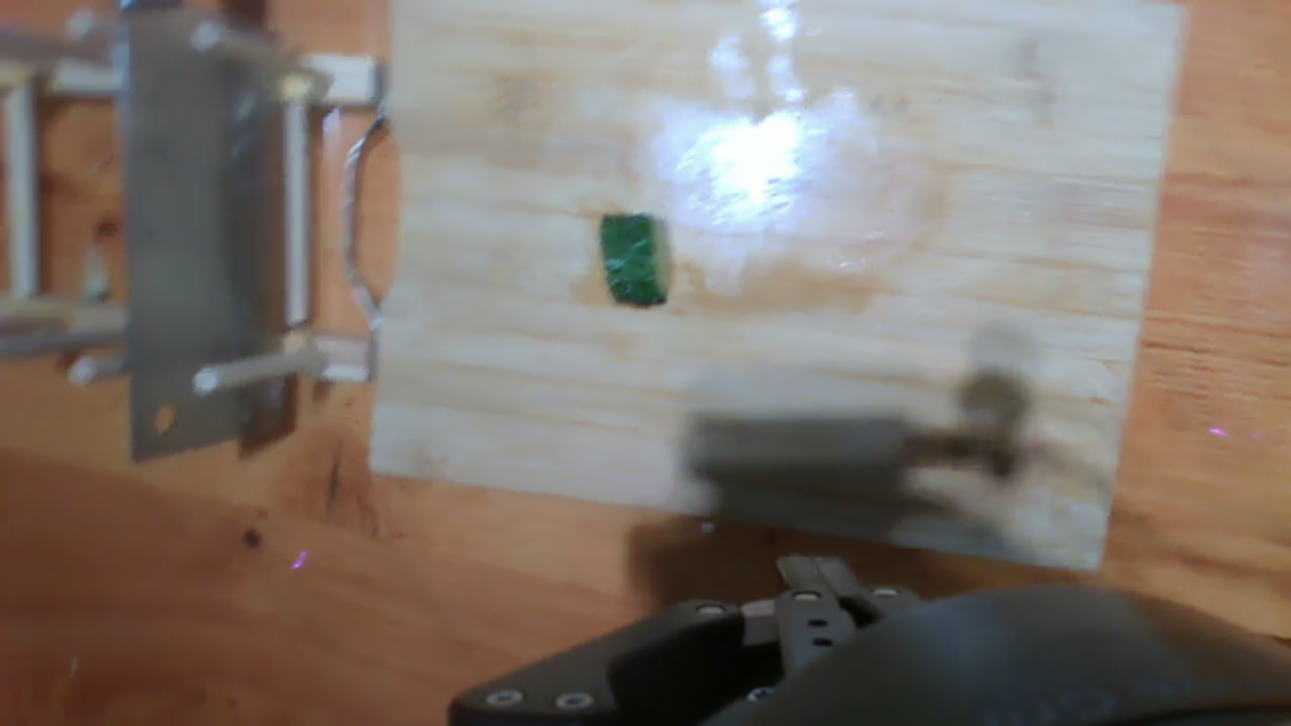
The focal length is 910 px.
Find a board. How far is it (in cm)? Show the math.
Location: (890, 154)
Opposite edges: (402, 196), (1145, 289)
Apparent size = √((1145 − 402)² + (289 − 196)²) = 749 px
Physical size ≈ 32.5 cm
Distance from the camera = focal length × physical size ÷ apparent size = 910 × 32.5 ÷ 749 = 39.5 cm
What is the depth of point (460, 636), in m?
0.450
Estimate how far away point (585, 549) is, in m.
0.438
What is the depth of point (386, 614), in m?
0.452
